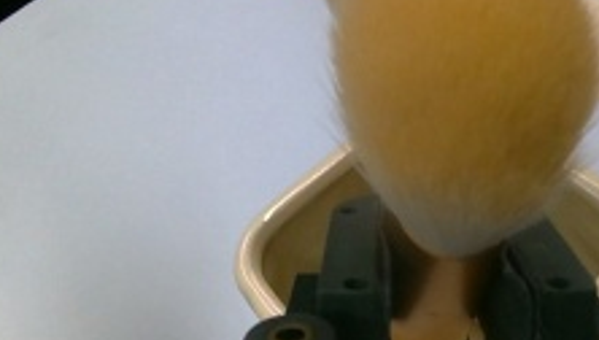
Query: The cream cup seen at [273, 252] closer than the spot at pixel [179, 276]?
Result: Yes
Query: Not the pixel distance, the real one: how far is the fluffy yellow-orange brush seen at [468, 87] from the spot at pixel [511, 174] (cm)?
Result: 1.1
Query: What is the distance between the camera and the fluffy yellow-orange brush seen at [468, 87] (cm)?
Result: 6.0
